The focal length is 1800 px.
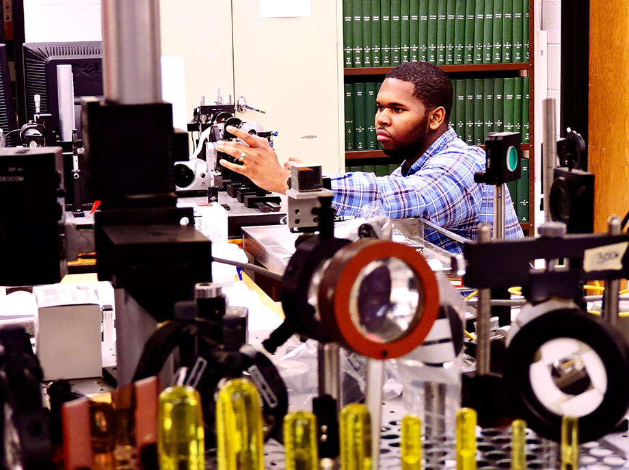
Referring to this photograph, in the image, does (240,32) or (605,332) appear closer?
(605,332)

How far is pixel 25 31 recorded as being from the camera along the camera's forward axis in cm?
859

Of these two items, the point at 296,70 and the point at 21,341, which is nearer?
the point at 21,341

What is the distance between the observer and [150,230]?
5.20 ft

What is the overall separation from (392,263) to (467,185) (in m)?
3.55

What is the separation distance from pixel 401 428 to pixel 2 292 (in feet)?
9.16

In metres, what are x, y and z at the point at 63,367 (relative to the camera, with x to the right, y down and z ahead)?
(-0.34, 0.18, 2.46)

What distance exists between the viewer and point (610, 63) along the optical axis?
25.3ft

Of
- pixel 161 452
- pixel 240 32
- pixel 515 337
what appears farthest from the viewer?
pixel 240 32

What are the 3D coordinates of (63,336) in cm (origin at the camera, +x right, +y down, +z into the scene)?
(-34, 14, 246)

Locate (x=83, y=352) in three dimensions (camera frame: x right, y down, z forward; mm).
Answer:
(-317, 161, 2459)

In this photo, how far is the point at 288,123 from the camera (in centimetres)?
823

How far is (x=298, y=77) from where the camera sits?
8195mm

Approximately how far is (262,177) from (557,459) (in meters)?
2.94

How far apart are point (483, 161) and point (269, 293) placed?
783 mm

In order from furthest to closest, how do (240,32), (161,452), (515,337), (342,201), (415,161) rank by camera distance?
(240,32) → (415,161) → (342,201) → (515,337) → (161,452)

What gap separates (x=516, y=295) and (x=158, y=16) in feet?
5.00

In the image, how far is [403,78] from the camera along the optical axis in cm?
562

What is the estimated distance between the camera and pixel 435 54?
871 cm

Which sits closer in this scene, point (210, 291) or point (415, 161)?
point (210, 291)

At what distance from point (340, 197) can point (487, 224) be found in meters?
3.08

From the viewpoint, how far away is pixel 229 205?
604 centimetres

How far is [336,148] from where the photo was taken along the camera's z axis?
27.6 ft
